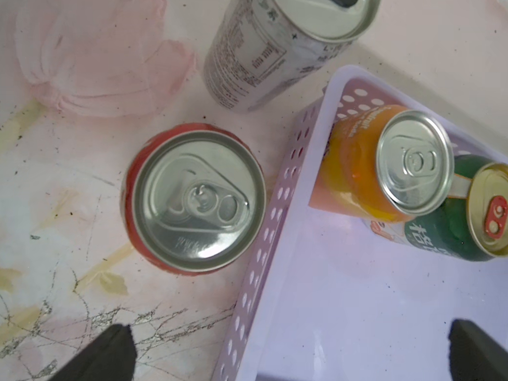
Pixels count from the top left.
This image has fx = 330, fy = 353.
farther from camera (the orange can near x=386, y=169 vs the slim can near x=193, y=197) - the orange can
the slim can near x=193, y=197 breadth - 59 mm
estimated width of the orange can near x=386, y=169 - 73 mm
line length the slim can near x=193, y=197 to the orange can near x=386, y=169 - 99 mm
